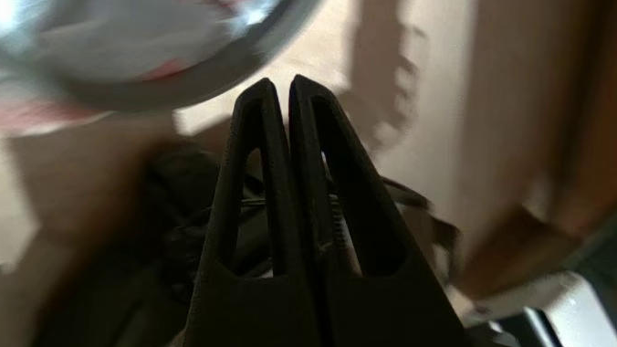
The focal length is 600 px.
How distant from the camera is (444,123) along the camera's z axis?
1.132 metres

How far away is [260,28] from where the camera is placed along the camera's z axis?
35.2cm

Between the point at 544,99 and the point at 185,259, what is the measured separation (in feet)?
3.537

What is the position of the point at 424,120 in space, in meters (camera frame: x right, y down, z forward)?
(0.200, -0.094, 1.083)

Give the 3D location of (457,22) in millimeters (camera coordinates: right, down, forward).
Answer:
(241, -250, 1004)

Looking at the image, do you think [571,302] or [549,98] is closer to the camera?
[571,302]

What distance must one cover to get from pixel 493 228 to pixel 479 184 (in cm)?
20.7

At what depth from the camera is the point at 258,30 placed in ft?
1.153

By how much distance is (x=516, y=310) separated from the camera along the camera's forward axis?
20.23 inches

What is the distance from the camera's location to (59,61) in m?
0.285

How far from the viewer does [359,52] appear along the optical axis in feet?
2.866

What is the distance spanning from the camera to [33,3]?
27.8 centimetres

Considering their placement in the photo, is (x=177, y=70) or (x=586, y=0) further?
(x=586, y=0)

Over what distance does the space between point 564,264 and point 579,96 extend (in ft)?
3.061

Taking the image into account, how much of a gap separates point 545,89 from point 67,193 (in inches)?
41.45

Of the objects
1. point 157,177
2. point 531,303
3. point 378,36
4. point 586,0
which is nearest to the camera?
point 531,303

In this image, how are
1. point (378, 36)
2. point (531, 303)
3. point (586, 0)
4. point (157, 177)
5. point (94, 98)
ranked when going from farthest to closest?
1. point (586, 0)
2. point (378, 36)
3. point (157, 177)
4. point (531, 303)
5. point (94, 98)

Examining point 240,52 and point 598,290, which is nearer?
point 240,52

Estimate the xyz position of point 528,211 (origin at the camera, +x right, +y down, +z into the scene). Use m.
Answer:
(0.542, 0.091, 1.586)

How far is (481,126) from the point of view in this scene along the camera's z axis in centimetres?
123.2

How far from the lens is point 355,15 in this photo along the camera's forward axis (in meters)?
0.832

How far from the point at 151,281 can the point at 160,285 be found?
0.014 m

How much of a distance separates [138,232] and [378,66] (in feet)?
1.448
